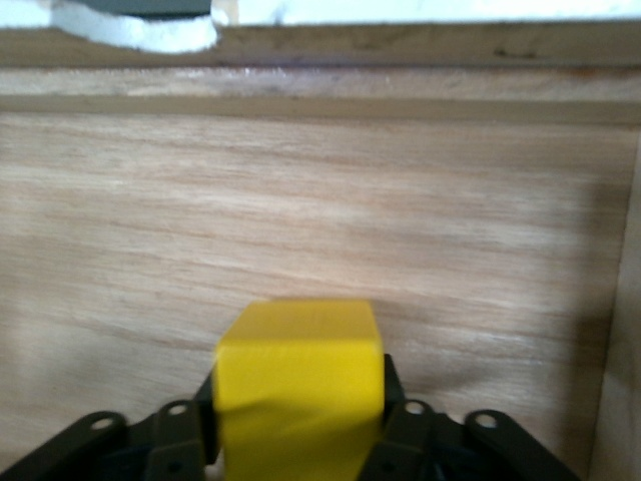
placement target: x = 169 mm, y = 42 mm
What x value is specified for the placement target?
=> 169 mm
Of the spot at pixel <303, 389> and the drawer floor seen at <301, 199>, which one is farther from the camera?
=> The drawer floor seen at <301, 199>
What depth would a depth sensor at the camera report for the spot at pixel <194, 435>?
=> 99 millimetres
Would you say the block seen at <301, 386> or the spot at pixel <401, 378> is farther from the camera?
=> The spot at pixel <401, 378>
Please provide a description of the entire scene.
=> A black two-sided gripper holds a yellow block at the bottom of the view. Behind it is a light wooden surface with visible grain, bordered by a wooden edge along the top and another wooden panel on the right. A bright strip with a pale, rough-edged piece appears at the very top, and the image is somewhat blurred.
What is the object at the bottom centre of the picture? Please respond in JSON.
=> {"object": "yellow block"}
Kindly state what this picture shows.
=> The picture shows a yellow block held between black gripper fingers in front of a light wood-grain surface with wooden edges.
